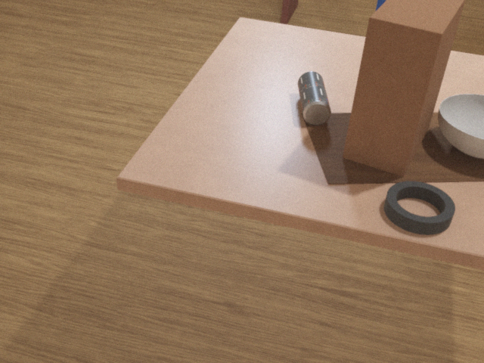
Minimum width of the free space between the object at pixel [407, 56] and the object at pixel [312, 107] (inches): 2.3
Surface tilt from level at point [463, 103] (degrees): 74
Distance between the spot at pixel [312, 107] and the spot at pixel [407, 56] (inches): 9.6
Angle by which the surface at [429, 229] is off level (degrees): 90
